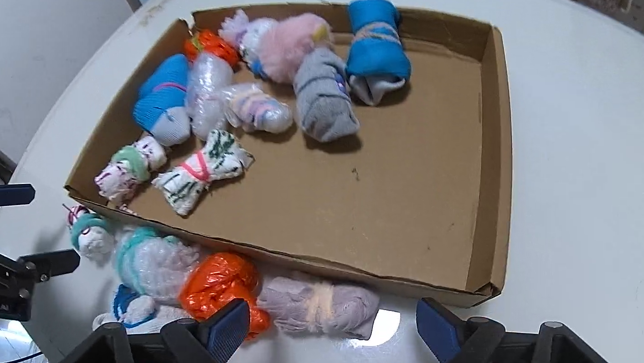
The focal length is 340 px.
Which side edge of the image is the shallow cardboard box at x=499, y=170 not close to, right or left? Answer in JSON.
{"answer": "left"}
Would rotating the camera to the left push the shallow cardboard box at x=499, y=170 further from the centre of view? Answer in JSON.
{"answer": "yes"}
